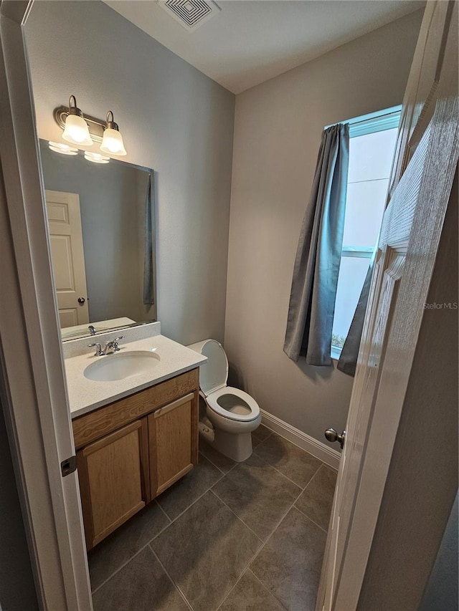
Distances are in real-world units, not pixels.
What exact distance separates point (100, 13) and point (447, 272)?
1936 millimetres

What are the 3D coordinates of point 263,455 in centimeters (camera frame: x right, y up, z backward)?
(26, -114, -189)

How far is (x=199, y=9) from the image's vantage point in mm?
1217

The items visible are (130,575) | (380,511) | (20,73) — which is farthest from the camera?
(130,575)

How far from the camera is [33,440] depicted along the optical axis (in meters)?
0.55

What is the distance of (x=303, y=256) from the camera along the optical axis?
5.54ft

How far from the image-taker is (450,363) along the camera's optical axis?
21 centimetres

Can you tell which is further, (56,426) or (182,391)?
(182,391)

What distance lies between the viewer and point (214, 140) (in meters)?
1.88

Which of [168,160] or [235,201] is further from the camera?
[235,201]

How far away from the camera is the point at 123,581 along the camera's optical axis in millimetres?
1146

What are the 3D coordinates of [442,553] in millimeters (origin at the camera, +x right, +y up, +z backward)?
(194, -226, -228)

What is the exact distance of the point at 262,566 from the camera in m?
1.22

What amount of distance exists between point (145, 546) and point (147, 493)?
235 mm

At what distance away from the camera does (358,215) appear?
1.60 m

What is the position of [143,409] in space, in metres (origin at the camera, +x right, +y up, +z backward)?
(-0.43, -0.52, -1.24)

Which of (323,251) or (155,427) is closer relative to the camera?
(155,427)

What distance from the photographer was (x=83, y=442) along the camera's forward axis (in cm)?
105

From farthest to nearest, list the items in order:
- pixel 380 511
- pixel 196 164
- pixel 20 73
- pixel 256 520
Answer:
1. pixel 196 164
2. pixel 256 520
3. pixel 20 73
4. pixel 380 511

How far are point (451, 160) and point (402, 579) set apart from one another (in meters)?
0.41

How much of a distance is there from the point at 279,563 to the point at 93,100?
2.52 meters

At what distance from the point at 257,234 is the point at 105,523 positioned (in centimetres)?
196

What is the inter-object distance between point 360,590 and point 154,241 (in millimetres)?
1715
